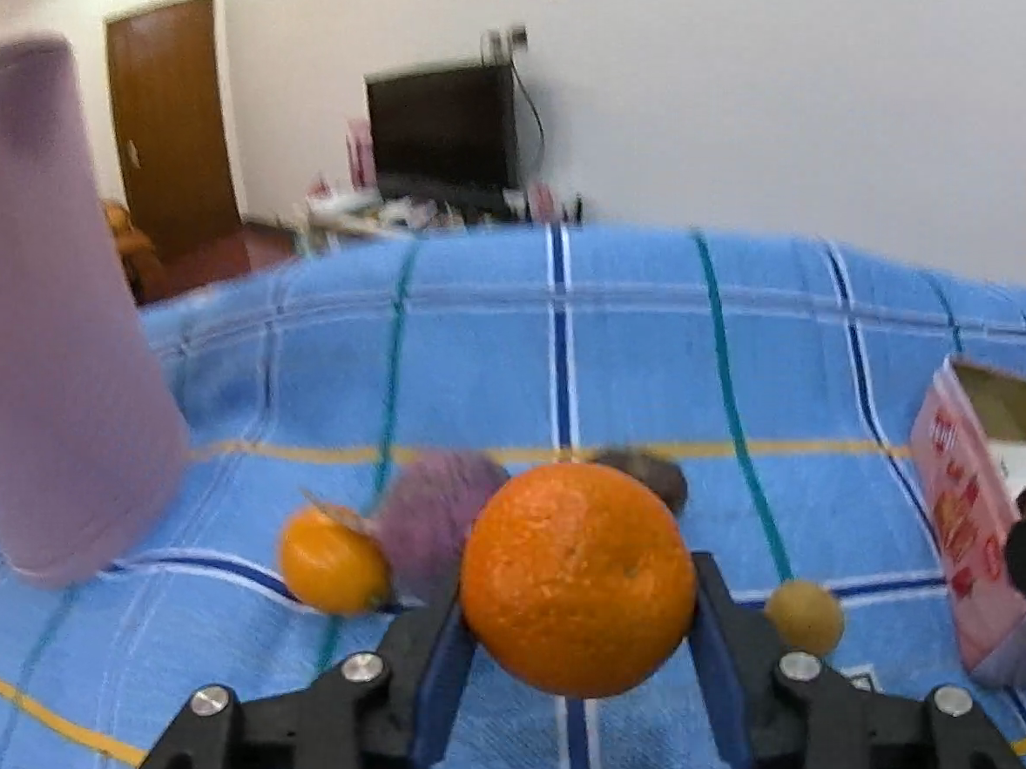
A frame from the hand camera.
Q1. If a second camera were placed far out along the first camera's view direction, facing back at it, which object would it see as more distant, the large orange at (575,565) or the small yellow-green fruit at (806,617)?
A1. the large orange

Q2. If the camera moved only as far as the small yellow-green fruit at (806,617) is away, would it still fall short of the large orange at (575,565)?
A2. no

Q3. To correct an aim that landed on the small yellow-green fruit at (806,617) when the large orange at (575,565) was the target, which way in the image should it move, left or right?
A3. left

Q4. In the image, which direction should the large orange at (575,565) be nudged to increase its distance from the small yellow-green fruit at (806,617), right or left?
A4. left

